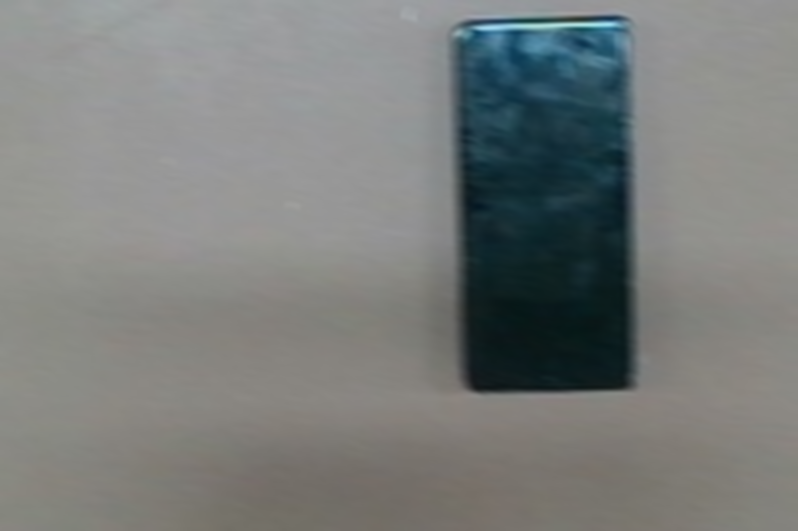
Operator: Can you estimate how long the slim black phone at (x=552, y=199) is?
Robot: Roughly 0.154 m.
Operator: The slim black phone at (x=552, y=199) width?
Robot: Probably around 0.071 m.
